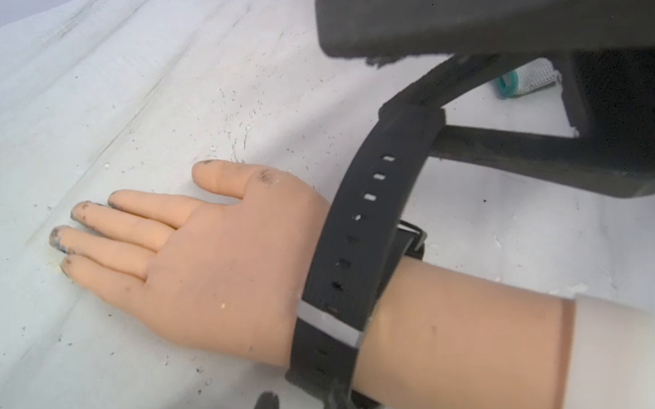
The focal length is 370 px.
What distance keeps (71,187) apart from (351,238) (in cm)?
21.2

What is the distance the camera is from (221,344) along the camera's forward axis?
143 mm

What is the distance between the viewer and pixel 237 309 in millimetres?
145

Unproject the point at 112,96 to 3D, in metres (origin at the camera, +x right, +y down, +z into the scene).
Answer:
(-0.174, -0.082, 0.292)

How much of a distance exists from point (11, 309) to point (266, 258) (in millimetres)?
141

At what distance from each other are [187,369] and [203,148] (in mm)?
138

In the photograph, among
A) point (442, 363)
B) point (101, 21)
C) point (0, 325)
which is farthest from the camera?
point (101, 21)

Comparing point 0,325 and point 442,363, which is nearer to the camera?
point 442,363

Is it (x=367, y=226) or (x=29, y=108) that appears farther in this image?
(x=29, y=108)

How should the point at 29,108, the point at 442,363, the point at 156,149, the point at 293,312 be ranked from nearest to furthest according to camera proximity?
the point at 442,363 < the point at 293,312 < the point at 156,149 < the point at 29,108

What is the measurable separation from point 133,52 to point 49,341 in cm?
25.4

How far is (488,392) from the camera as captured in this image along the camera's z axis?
101mm

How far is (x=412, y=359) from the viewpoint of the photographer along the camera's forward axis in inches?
4.37

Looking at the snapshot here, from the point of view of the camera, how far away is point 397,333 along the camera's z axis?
114 millimetres

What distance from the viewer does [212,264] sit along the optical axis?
162mm

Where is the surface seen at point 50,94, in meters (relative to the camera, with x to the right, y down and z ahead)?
(-0.229, -0.085, 0.296)

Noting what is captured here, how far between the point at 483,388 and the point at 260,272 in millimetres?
87

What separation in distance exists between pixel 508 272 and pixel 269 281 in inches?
4.82

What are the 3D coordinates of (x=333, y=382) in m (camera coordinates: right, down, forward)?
(0.002, 0.051, 0.115)

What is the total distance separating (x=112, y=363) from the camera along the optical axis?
0.547 ft

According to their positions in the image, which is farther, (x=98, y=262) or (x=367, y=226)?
(x=98, y=262)

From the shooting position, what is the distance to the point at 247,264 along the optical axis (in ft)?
0.51

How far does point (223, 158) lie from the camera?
246 millimetres
